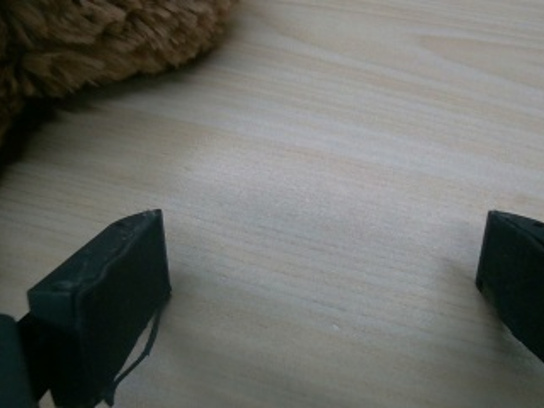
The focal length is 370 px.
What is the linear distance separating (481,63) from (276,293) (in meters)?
0.142

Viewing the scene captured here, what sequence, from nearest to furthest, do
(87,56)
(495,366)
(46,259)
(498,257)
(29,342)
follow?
(29,342), (498,257), (495,366), (46,259), (87,56)

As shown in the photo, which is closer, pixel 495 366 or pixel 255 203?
pixel 495 366

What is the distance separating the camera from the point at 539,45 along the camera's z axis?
0.170m

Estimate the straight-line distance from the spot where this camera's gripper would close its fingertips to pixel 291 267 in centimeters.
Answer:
2.4

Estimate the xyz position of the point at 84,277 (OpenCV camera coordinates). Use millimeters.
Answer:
(-33, 13, 67)

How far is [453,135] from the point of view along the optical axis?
0.491ft

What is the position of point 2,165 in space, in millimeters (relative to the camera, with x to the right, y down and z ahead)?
(-112, -16, 159)

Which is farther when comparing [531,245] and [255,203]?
[255,203]

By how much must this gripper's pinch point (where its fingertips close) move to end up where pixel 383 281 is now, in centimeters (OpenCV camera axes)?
(2.4, 2.0, 1.2)

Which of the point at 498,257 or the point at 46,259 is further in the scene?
the point at 46,259

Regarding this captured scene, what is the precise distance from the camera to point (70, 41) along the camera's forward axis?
0.150m

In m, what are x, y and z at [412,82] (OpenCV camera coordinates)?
(0.064, -0.055, 0.164)

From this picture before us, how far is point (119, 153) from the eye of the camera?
157 mm

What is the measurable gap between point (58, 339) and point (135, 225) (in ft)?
0.093

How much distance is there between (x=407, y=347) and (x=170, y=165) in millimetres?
110

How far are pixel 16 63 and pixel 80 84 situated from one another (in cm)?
2.3

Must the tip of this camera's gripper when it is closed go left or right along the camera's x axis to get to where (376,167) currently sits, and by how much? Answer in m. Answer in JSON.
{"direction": "right", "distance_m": 0.027}

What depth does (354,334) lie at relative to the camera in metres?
0.117

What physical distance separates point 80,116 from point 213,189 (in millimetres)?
74

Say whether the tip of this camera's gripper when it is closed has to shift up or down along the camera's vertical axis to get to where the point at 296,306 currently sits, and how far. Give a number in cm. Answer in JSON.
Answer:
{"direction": "down", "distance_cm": 2.8}

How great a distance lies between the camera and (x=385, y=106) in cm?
15.9

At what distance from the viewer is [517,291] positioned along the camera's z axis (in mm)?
80

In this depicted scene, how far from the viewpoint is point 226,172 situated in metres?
0.149

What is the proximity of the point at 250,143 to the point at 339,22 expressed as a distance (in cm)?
8.6

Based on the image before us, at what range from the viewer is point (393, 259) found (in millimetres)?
127

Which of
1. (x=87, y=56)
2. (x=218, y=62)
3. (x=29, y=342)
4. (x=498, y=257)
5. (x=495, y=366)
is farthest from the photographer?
(x=218, y=62)
